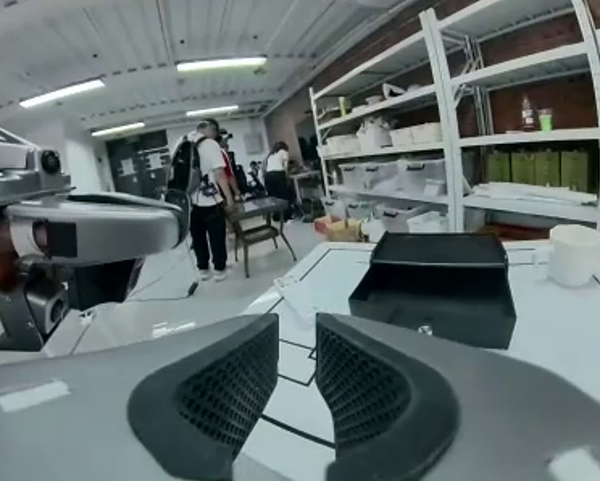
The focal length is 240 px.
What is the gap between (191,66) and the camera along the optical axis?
254.6 centimetres

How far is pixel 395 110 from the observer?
7.720 ft

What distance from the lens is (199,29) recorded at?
223.4 cm

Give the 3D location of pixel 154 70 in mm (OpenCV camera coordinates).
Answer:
(-2362, -2614, 2898)

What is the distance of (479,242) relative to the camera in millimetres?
435

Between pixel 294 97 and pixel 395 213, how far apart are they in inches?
155.95

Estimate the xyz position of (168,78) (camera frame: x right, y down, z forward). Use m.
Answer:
(-2.368, -2.787, 3.364)

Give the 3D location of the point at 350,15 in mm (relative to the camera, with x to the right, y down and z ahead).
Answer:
(740, -3049, 2435)

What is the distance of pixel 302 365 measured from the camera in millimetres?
357

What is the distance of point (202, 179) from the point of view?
2094 millimetres

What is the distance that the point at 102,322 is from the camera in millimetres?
1872

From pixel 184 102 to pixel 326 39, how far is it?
3.592 meters

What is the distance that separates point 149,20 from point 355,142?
2823 millimetres

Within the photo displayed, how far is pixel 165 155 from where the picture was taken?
516.7 centimetres

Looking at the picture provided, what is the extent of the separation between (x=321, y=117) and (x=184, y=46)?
224.5 cm

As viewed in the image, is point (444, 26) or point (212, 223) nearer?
point (444, 26)

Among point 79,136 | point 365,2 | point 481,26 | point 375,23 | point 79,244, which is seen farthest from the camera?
point 79,136

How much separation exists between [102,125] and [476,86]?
6.907 metres

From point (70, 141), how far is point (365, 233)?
587.4 cm

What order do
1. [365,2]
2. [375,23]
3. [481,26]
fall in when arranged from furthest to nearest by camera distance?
[375,23]
[365,2]
[481,26]

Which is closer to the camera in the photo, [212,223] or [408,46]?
[408,46]

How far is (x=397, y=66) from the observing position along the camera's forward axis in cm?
205.9
